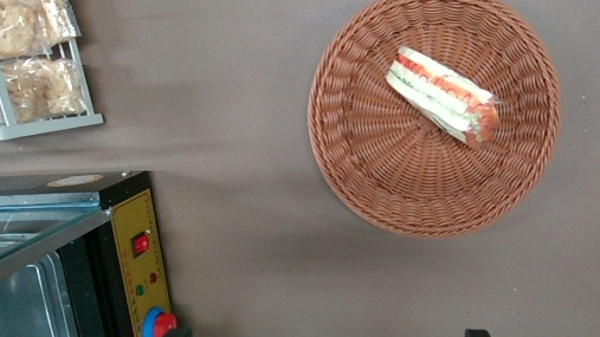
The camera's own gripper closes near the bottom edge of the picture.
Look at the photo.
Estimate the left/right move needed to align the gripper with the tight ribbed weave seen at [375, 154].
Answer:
Right: 0.026 meters
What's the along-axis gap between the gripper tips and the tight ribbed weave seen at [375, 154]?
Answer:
0.439 meters
